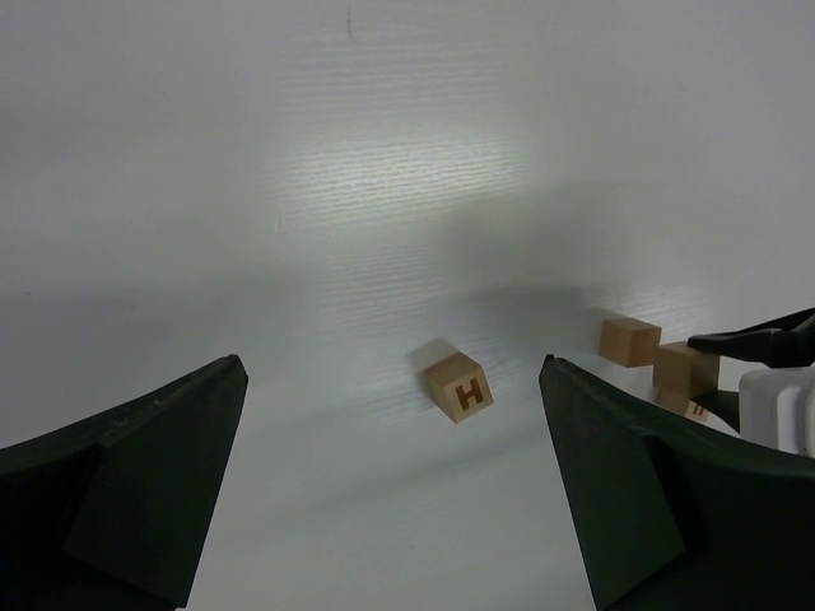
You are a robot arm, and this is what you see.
Is a rightward move in the image the correct choice for getting from the small light-brown wooden cube at (456, 381) to the plain wood block at (685, 372)? -> yes
From the camera's view, which side of the small light-brown wooden cube at (456, 381) should I push, left or right, to slide it toward the plain wood block at (685, 372)? -> left
